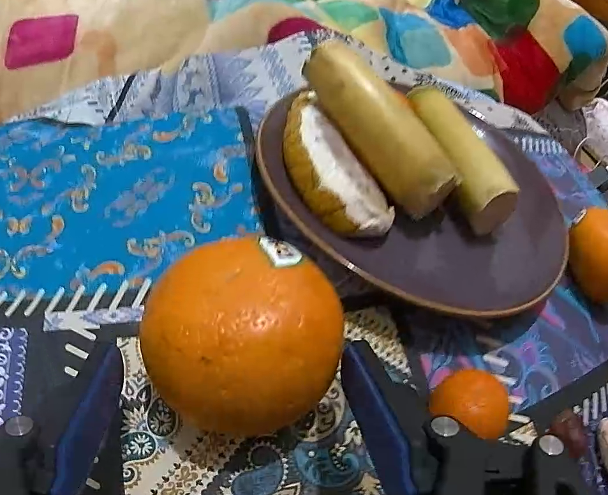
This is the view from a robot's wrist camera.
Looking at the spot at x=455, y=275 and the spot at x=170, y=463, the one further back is the spot at x=455, y=275.
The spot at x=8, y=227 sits 6.3 in from the camera.
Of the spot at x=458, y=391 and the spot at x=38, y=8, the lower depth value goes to the spot at x=458, y=391.
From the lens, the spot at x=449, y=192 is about 7.5 in away.
